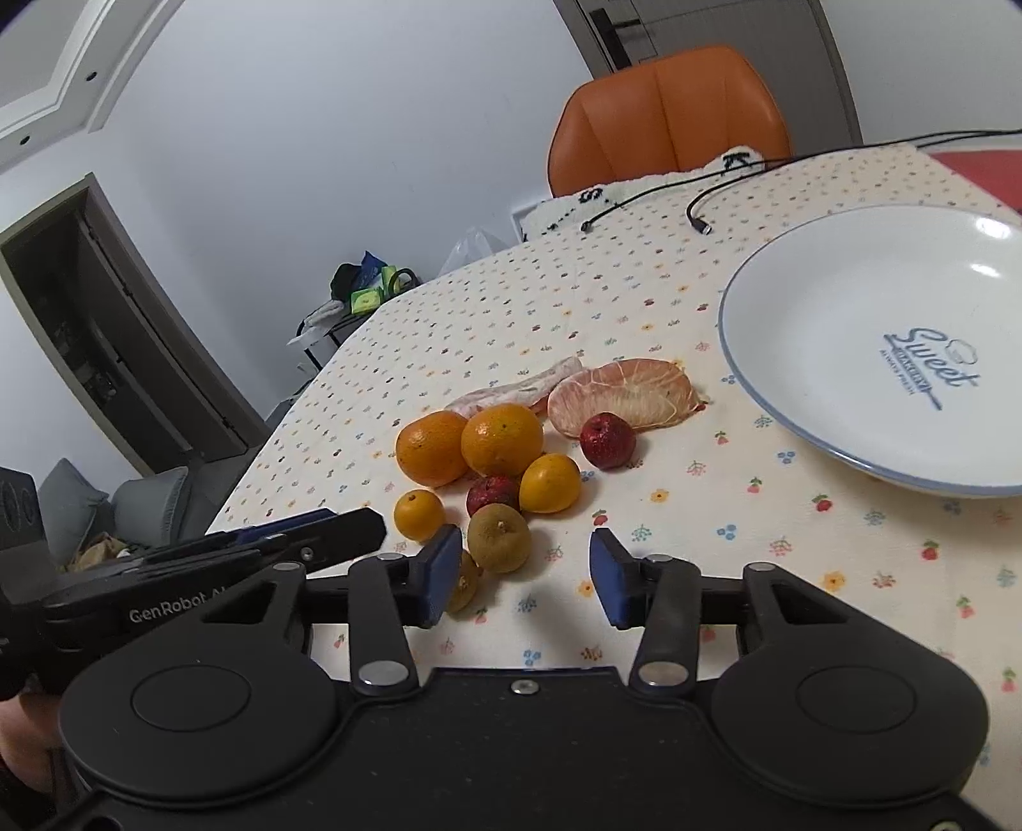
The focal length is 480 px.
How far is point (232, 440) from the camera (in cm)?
262.0
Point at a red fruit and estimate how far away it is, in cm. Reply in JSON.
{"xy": [608, 436], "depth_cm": 20.2}
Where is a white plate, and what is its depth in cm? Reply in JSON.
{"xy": [874, 327], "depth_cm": 18.4}
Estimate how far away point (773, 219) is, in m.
0.320
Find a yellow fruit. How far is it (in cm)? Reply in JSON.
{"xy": [502, 440], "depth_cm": 21.6}
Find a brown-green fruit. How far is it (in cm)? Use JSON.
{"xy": [498, 532], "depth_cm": 18.1}
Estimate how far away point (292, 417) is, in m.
0.461
